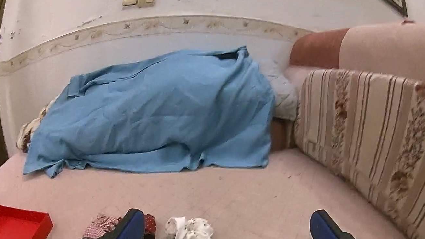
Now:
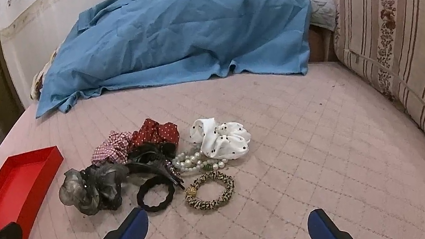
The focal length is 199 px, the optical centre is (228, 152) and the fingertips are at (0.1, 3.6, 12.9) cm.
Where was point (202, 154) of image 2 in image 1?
out of view
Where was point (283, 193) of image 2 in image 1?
out of view
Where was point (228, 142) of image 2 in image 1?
[195, 236]
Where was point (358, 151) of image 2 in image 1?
[304, 236]
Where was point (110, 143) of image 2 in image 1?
[100, 225]
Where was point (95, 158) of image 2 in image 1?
[87, 235]
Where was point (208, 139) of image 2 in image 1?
[180, 233]
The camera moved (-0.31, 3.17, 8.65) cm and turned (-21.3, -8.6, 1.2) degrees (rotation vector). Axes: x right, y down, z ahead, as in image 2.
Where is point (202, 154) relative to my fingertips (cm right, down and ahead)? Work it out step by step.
Same point in image 1: out of view, so can't triangulate
Depth ≈ 28.0 cm
Right of the camera = (x − centre x) × depth ÷ focal length = (202 − 228) × 28.0 ÷ 199 = -3.7 cm
Down from the camera = (y − centre y) × depth ÷ focal length = (154 − 152) × 28.0 ÷ 199 = 0.3 cm
From the fingertips = (right, down, depth) − fingertips = (-3.7, 0.3, 28.0) − (0.1, 3.6, 12.9) = (-3.8, -3.3, 15.1) cm
Between the fingers? no
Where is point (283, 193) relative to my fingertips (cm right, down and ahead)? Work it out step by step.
Same point in image 1: out of view, so can't triangulate
Depth ≈ 23.3 cm
Right of the camera ≈ 6.7 cm
Down from the camera ≈ 5.1 cm
From the fingertips = (right, down, depth) − fingertips = (6.7, 5.1, 23.3) − (0.1, 3.6, 12.9) = (6.6, 1.5, 10.4) cm
Between the fingers? no
